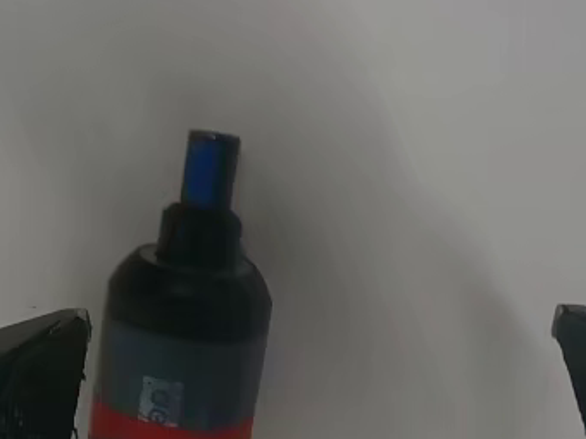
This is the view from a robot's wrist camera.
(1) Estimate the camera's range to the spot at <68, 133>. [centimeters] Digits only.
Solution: 13.4
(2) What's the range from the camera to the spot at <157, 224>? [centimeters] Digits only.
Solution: 13.4
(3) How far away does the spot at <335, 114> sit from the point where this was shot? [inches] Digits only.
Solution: 5.3
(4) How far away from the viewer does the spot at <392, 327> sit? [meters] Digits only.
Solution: 0.140
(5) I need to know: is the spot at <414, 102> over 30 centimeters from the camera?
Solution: Nope
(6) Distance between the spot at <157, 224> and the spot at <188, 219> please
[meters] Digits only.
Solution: 0.015
